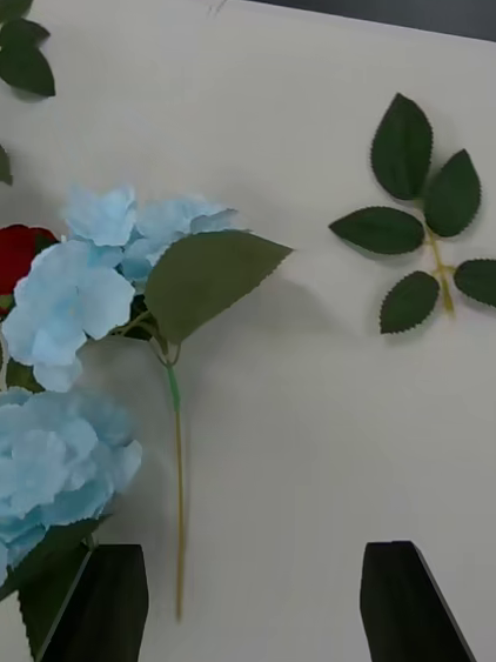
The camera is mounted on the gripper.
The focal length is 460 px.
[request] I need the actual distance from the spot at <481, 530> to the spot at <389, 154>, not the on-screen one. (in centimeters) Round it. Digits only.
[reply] 24
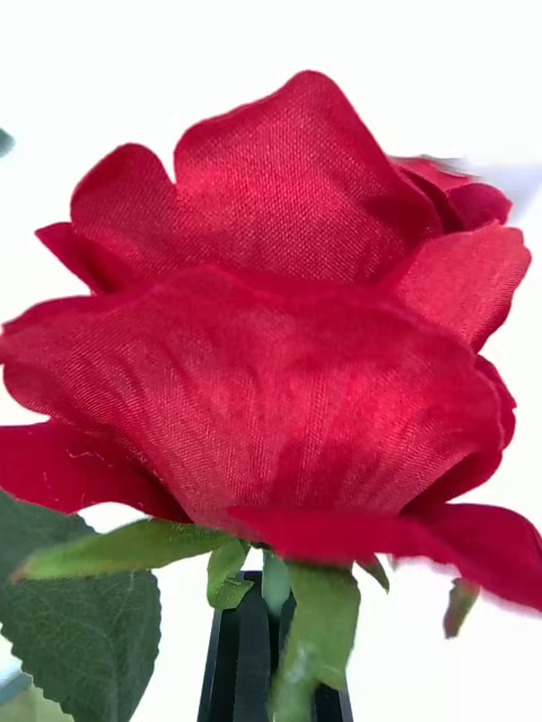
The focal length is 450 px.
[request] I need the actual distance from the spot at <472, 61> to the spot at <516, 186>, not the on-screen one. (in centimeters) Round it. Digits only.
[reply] 10
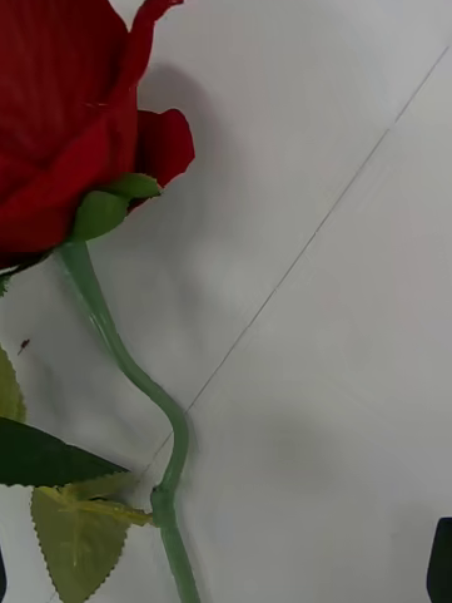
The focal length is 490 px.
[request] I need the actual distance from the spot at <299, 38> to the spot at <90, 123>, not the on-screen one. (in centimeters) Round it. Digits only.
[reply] 7
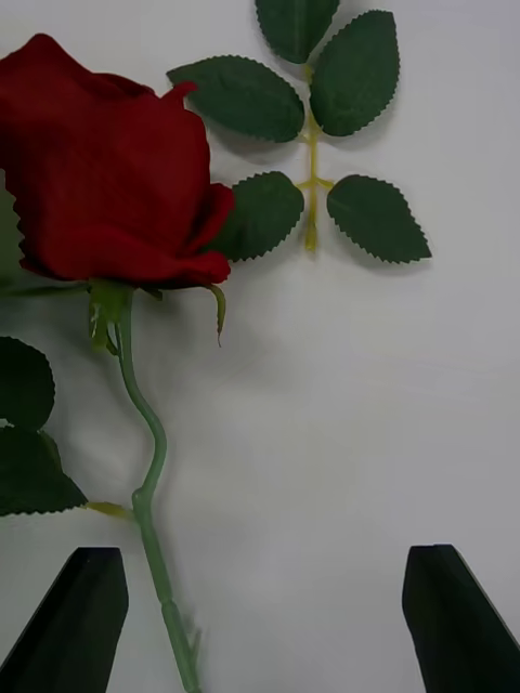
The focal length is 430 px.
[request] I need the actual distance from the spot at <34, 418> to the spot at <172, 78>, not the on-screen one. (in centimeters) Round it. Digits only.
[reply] 15
